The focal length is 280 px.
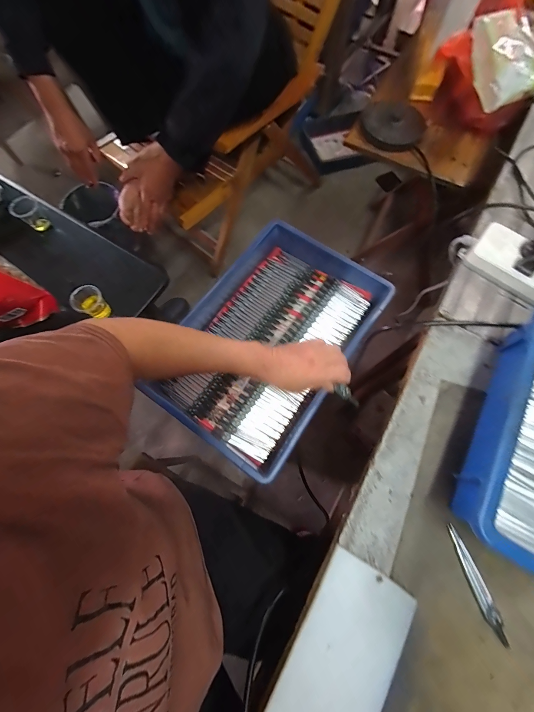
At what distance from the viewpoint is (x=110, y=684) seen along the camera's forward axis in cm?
19.0

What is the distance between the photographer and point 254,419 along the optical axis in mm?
503

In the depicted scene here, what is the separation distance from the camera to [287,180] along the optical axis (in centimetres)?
133.1

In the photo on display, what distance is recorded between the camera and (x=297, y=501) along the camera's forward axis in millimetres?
881

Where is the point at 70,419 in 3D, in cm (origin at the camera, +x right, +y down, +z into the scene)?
(-14.5, 4.7, 20.5)

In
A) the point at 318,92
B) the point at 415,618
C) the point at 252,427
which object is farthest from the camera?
the point at 318,92

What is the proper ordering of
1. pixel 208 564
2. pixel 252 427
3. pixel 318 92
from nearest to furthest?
pixel 208 564 → pixel 252 427 → pixel 318 92

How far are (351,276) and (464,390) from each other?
0.305 meters

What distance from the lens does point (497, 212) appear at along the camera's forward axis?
451 mm

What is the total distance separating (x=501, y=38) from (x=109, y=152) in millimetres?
1063

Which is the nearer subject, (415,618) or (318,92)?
(415,618)

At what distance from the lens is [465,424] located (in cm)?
35.1

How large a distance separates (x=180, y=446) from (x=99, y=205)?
3.245 ft

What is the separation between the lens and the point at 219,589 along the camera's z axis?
353mm

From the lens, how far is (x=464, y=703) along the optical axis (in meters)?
0.271

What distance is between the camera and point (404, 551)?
310 mm

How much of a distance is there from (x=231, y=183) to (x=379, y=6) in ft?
4.134

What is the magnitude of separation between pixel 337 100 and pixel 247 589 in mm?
1797

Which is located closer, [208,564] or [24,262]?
[208,564]

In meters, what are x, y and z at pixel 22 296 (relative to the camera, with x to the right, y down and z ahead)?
(-0.397, -0.097, 0.451)

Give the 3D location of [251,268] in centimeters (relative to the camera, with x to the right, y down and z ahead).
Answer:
(-3.4, -18.7, 59.3)

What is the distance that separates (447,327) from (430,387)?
3.80 inches

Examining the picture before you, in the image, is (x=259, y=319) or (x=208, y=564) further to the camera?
(x=259, y=319)
